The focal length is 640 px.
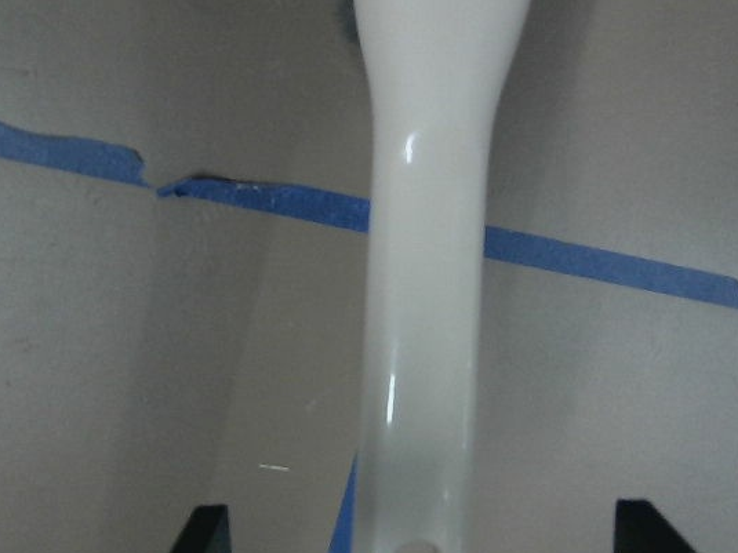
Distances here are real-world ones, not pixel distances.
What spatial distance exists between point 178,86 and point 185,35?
0.013 meters

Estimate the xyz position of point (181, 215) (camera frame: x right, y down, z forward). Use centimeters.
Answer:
(-5.3, -1.7, 18.0)

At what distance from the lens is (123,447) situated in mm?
204

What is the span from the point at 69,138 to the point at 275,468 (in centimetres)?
11.9

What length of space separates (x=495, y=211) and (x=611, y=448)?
0.326 ft

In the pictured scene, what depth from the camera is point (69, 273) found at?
7.20 inches

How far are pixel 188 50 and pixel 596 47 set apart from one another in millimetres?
110

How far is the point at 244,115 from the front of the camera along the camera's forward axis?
6.82 inches

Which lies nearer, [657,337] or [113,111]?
[113,111]

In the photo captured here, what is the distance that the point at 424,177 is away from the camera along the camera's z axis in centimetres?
15.2

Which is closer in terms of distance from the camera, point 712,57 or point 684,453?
point 712,57

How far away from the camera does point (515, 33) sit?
145 mm

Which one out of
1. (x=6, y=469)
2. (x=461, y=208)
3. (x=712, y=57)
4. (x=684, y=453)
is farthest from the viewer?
(x=684, y=453)

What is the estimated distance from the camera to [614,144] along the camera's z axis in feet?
0.609

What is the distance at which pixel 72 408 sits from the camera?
0.647 feet

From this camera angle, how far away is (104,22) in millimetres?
162

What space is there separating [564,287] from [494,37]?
8.9 centimetres

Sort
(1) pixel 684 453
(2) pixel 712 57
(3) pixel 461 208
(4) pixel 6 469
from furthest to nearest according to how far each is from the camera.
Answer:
(1) pixel 684 453 > (4) pixel 6 469 > (2) pixel 712 57 > (3) pixel 461 208

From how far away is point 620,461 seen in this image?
0.225 metres

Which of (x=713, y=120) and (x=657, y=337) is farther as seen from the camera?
(x=657, y=337)

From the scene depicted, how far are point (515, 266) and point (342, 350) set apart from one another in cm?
6.0

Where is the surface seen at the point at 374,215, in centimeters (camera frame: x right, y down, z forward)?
(0.1, -1.6, 16.4)

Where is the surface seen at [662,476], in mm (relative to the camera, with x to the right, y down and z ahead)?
(107, 73, 230)
